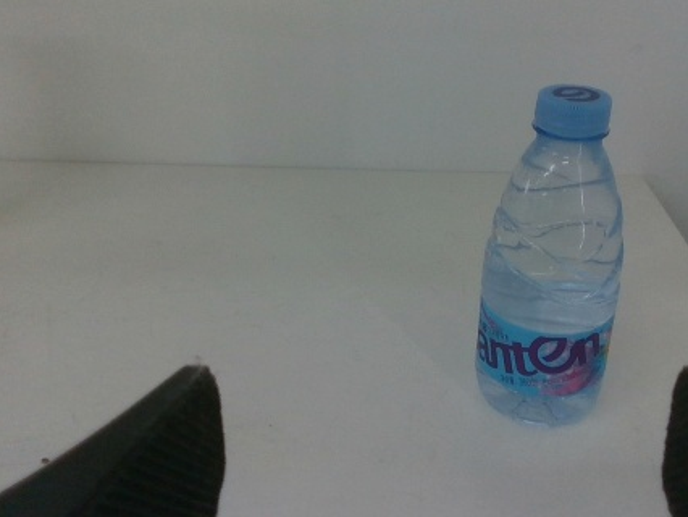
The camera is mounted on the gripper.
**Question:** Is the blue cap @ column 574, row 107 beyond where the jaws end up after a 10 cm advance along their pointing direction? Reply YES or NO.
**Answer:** YES

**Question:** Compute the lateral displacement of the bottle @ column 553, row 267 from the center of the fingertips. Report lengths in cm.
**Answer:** 5.9 cm to the right

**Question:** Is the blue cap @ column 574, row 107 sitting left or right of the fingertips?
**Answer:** Right

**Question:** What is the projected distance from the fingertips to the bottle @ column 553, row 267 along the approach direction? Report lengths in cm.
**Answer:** About 20.3 cm

